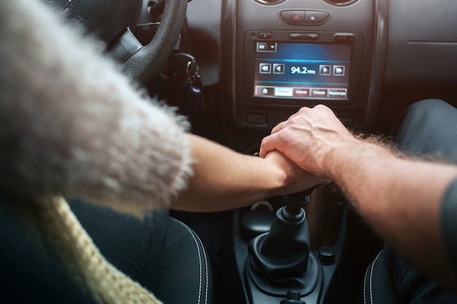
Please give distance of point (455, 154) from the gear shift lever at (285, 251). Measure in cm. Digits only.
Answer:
25.5
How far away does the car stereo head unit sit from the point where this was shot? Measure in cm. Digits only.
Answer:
109.3
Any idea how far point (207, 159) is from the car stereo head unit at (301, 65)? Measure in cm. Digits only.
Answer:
49.0
